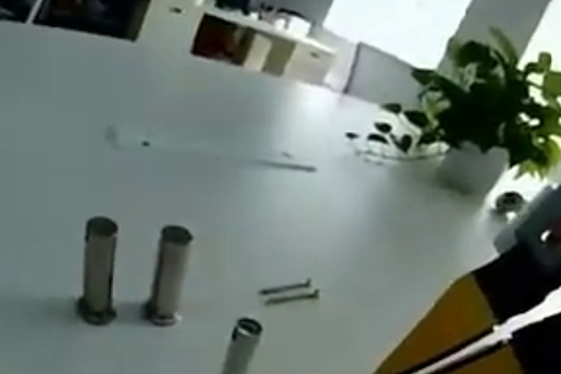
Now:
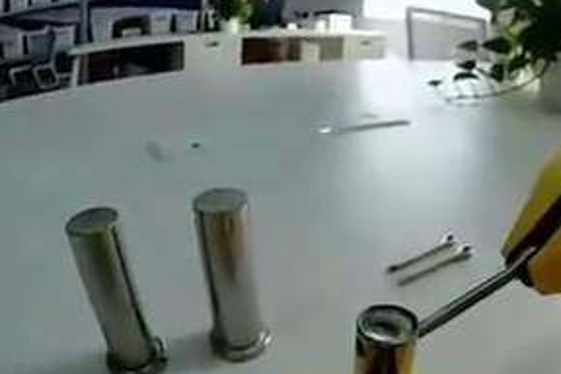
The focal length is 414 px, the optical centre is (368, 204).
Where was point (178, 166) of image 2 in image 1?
[128, 156]
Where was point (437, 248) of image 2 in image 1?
[297, 285]
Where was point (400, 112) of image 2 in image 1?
[312, 156]
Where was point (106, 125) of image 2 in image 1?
[73, 91]
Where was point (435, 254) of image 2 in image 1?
[295, 288]
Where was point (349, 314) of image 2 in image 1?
[232, 317]
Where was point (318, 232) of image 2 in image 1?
[222, 250]
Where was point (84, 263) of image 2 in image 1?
[92, 248]
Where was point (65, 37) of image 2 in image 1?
out of view
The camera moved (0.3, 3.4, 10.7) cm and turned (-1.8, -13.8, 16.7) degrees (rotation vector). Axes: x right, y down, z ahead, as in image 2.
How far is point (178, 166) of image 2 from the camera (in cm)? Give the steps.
Match in image 1: (128, 156)
Lens distortion: too large to triangulate
Depth by eye ~ 33.2 cm
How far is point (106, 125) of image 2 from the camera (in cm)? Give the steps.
Match in image 1: (73, 91)
Lens distortion: too large to triangulate
Depth by eye ~ 44.0 cm
